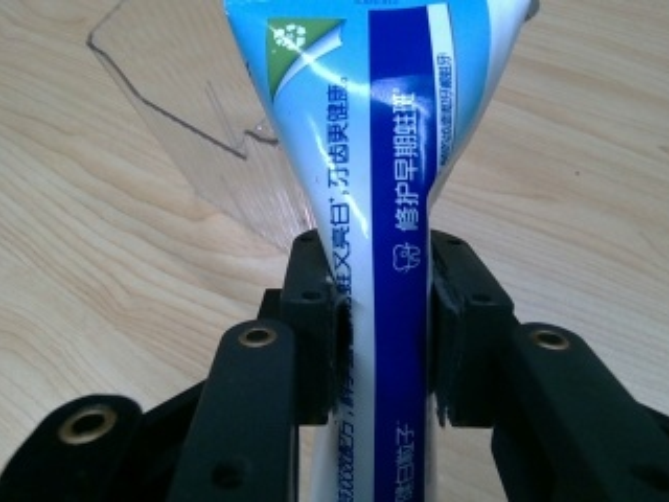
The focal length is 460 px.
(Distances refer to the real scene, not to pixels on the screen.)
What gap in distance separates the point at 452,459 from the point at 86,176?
0.881 ft

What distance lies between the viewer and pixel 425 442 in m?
0.086

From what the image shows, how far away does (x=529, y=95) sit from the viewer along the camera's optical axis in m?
0.287

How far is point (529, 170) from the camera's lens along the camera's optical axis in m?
0.259

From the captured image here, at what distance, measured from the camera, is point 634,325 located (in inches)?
8.34

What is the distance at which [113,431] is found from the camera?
0.059 metres

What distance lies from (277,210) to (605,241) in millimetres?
170

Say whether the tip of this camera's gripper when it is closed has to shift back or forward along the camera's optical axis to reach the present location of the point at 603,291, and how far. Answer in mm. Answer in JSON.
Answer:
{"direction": "forward", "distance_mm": 109}

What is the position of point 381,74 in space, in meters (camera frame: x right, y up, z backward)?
(0.008, 0.030, -0.077)

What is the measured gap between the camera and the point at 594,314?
0.216m

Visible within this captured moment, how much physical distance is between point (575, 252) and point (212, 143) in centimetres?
18.6

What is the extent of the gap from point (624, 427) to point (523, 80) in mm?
288

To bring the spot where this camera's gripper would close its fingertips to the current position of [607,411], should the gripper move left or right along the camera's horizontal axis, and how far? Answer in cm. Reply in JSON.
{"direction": "right", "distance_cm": 2.4}

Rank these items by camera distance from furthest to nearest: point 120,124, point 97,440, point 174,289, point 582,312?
1. point 120,124
2. point 174,289
3. point 582,312
4. point 97,440

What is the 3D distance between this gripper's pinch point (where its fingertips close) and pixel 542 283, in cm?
14.8

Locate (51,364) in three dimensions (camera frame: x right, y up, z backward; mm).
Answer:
(-145, -58, -234)

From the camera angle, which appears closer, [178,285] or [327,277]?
[327,277]

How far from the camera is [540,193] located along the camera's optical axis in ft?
0.825

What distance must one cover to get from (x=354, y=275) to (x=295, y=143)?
26mm

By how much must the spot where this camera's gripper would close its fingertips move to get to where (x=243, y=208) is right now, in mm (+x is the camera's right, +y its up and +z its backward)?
(-57, 28, -121)

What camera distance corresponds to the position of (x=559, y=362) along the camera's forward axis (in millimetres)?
66

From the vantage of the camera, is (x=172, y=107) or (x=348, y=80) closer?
(x=348, y=80)

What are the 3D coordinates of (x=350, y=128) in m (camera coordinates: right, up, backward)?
(0.003, 0.021, -0.078)

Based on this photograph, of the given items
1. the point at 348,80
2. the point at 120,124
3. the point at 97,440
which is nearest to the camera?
the point at 97,440

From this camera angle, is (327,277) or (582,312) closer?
(327,277)

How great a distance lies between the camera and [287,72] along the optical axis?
0.260 feet

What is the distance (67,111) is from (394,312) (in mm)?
332
